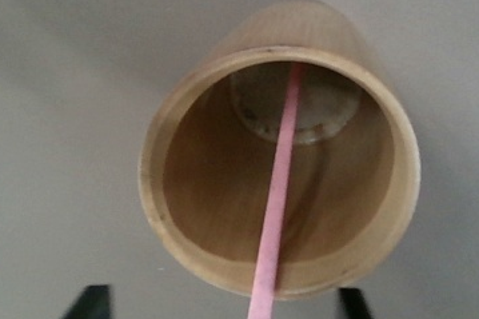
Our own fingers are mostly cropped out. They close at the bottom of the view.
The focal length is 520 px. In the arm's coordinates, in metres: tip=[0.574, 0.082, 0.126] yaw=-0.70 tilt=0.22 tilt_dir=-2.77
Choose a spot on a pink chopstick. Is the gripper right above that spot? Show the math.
Pink chopstick: at (272, 226)
Spot straight below the gripper: (264, 159)
Offset right in the picture ≈ 0.013 m
Offset up in the picture ≈ 0.023 m, after correcting for the viewing angle (in raw pixels, the point is below the landing spot)
Picture right, in the arm's axes = (cos(yaw), sin(yaw)) = (cos(-0.70), sin(-0.70)) = (0.765, -0.644)
Picture up, in the arm's axes = (-sin(yaw), cos(yaw)) = (0.644, 0.765)
Move = offset right * picture right + offset up * picture up = 0.013 * (0.765, -0.644) + 0.023 * (0.644, 0.765) = (0.025, 0.009) m
New position = tip + move = (0.574, 0.082) + (0.025, 0.009) = (0.599, 0.091) m
Distance to move = sqrt(0.025^2 + 0.009^2) = 0.027 m
Lined up (within 0.02 m)? 0.027 >= 0.02, so no
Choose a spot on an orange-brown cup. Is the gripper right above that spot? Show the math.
Orange-brown cup: at (346, 187)
Spot straight below the gripper: (264, 159)
Offset right in the picture ≈ 0.040 m
Offset up in the picture ≈ 0.019 m, after correcting for the viewing angle (in raw pixels, the point is below the landing spot)
Picture right, in the arm's axes = (cos(yaw), sin(yaw)) = (cos(-0.70), sin(-0.70)) = (0.765, -0.644)
Picture up, in the arm's axes = (-sin(yaw), cos(yaw)) = (0.644, 0.765)
Move = offset right * picture right + offset up * picture up = 0.040 * (0.765, -0.644) + 0.019 * (0.644, 0.765) = (0.043, -0.011) m
New position = tip + move = (0.574, 0.082) + (0.043, -0.011) = (0.617, 0.071) m
Distance to move = sqrt(0.043^2 + (-0.011)^2) = 0.044 m
Lined up (within 0.02 m)? 0.044 >= 0.02, so no
